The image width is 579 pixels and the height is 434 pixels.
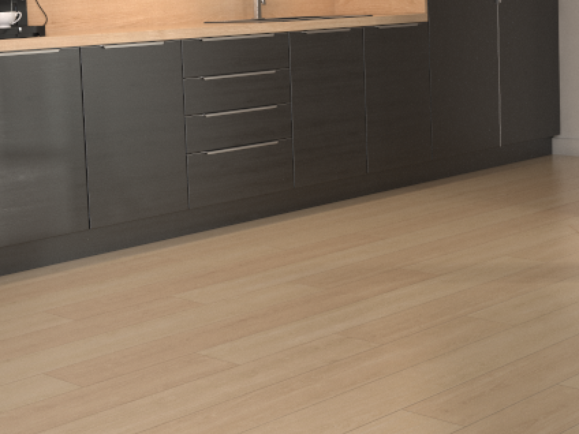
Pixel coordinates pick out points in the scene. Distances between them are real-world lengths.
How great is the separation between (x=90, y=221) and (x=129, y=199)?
195 millimetres

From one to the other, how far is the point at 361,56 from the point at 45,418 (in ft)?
10.2

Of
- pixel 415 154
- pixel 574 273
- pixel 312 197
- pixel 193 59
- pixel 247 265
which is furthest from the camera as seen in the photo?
pixel 415 154

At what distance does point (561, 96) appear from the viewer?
270 inches

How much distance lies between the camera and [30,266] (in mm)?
4447

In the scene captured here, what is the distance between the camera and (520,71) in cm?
656

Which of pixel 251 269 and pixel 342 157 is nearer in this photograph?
pixel 251 269

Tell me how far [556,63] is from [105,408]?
4.54 m

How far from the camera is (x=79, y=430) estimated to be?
2.79 meters

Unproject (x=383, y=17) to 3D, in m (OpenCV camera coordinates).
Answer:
(0.44, -0.95, 5.69)

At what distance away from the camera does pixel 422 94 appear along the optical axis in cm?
596

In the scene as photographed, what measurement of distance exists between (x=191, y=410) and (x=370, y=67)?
3043 mm

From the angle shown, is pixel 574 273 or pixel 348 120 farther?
pixel 348 120

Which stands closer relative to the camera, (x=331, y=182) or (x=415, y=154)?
(x=331, y=182)

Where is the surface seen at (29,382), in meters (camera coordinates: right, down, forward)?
(-0.67, 0.42, 3.14)

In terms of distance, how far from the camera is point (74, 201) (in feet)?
14.7

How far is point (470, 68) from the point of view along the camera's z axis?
6.22 metres

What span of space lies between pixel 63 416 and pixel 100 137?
185cm

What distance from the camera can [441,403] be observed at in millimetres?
2899

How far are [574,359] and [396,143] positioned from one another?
2754mm

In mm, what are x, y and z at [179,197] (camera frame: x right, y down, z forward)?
(-443, -81, 4874)

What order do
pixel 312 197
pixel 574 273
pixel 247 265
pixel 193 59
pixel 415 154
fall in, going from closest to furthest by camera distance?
pixel 574 273, pixel 247 265, pixel 193 59, pixel 312 197, pixel 415 154

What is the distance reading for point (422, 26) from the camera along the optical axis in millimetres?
5907
